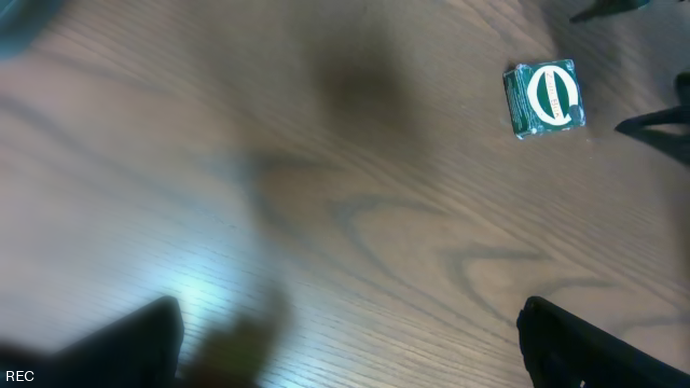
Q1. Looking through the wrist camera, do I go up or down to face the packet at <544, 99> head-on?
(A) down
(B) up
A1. (B)

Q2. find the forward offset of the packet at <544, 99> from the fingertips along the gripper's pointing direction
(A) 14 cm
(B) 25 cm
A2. (B)

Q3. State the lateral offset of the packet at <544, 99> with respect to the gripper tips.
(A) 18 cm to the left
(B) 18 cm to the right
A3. (B)

